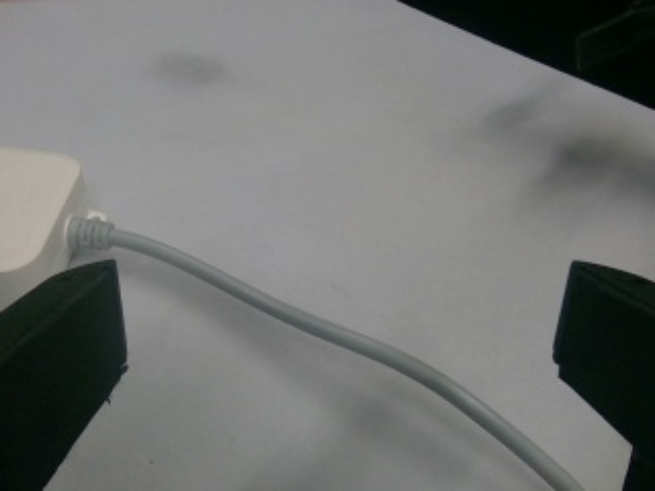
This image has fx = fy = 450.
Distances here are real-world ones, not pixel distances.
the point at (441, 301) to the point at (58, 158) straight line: 189 mm
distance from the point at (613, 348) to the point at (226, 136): 248 mm
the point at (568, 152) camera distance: 379 mm
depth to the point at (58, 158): 187 mm
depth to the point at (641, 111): 496 mm
